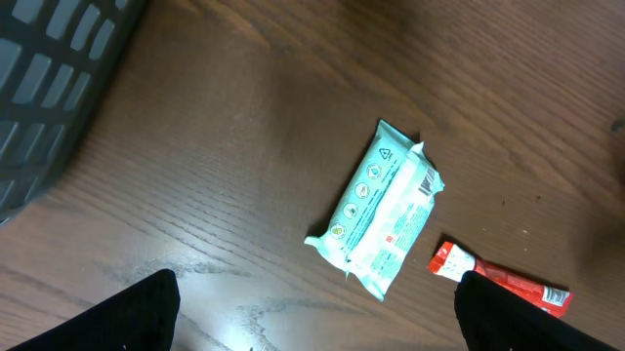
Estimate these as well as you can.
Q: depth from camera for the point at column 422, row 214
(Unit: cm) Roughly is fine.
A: 27
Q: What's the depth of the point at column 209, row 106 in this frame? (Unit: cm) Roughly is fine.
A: 26
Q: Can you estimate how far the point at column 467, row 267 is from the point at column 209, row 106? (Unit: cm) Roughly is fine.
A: 27
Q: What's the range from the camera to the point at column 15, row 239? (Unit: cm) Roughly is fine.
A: 24
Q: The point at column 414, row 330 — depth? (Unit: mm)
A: 298
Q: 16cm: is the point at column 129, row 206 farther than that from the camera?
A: Yes.
